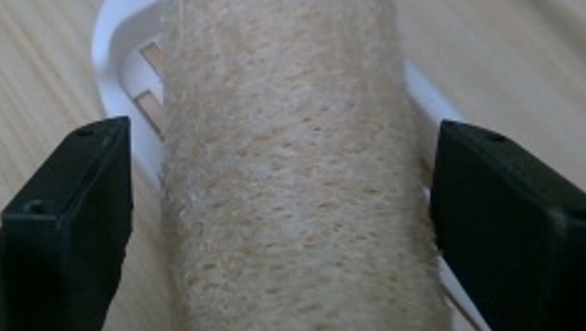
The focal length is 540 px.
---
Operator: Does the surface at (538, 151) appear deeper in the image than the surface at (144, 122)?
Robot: Yes
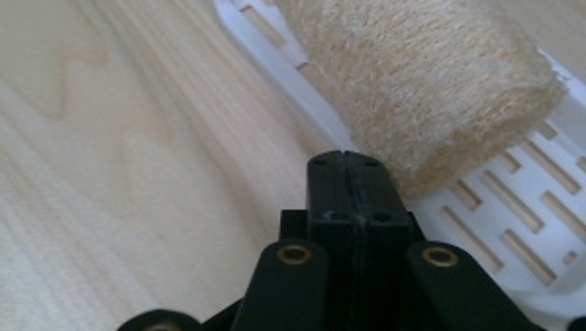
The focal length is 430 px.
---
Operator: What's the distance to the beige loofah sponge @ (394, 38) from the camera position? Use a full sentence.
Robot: From where the picture was taken, the beige loofah sponge @ (394, 38) is about 99 mm away.
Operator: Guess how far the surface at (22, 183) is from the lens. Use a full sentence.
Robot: From the look of it, the surface at (22, 183) is 126 mm from the camera.
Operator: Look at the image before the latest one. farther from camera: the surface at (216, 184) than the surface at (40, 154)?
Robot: No
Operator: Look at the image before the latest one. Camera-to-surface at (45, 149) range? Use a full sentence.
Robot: Relative to the camera, the surface at (45, 149) sits at a depth of 126 mm.
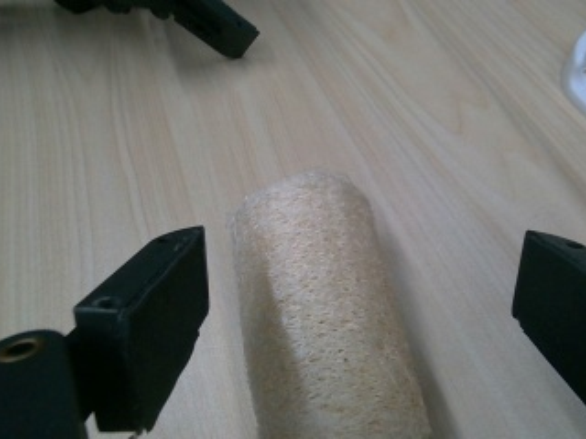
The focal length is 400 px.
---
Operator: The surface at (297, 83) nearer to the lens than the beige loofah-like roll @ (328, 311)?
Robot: No
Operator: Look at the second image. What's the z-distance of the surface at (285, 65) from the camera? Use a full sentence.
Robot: Measured from the camera, the surface at (285, 65) is 138 mm away.
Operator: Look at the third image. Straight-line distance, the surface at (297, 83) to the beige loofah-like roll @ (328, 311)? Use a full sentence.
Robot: Between the surface at (297, 83) and the beige loofah-like roll @ (328, 311), the distance is 153 mm.
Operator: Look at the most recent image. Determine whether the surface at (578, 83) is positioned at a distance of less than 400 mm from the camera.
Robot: Yes
